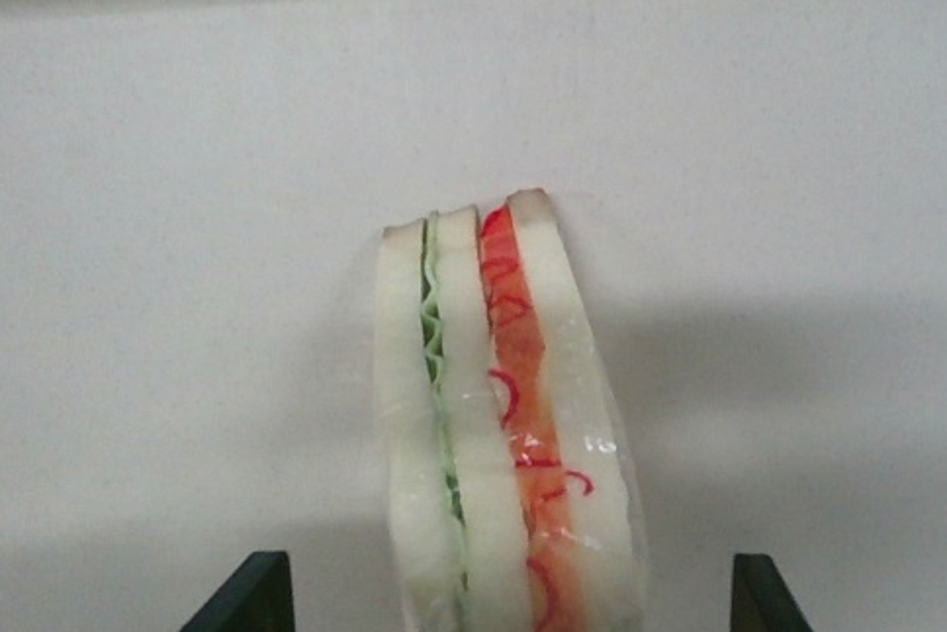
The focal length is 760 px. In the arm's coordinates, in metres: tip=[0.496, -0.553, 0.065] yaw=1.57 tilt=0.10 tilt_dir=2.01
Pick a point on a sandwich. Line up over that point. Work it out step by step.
Sandwich: at (505, 509)
Spot straight below the gripper: (518, 566)
Gap right in the picture ~ -0.003 m
Gap up in the picture ~ 0.018 m
Picture right, in the arm's axes = (cos(yaw), sin(yaw)) = (cos(1.57), sin(1.57)) = (0.001, 1.000)
Picture up, in the arm's axes = (-sin(yaw), cos(yaw)) = (-1.000, 0.001)
Move = gap right * picture right + gap up * picture up = -0.003 * (0.001, 1.000) + 0.018 * (-1.000, 0.001) = (-0.018, -0.003) m
Goal = tip + move = (0.496, -0.553) + (-0.018, -0.003) = (0.478, -0.556) m
Distance to move = sqrt((-0.018)**2 + (-0.003)**2) = 0.018 m
Lined up before moving (within 0.02 m)? 0.018 < 0.02, so yes
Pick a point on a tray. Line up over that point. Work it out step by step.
Tray: at (883, 116)
Spot straight below the gripper: (518, 566)
Gap right in the picture ~ 0.108 m
Gap up in the picture ~ 0.103 m
Picture right, in the arm's axes = (cos(yaw), sin(yaw)) = (cos(1.57), sin(1.57)) = (0.001, 1.000)
Picture up, in the arm's axes = (-sin(yaw), cos(yaw)) = (-1.000, 0.001)
Move = gap right * picture right + gap up * picture up = 0.108 * (0.001, 1.000) + 0.103 * (-1.000, 0.001) = (-0.103, 0.108) m
Goal = tip + move = (0.496, -0.553) + (-0.103, 0.108) = (0.393, -0.445) m
Distance to move = sqrt((-0.103)**2 + 0.108**2) = 0.149 m
Lined up before moving (within 0.02 m)? 0.149 >= 0.02, so no
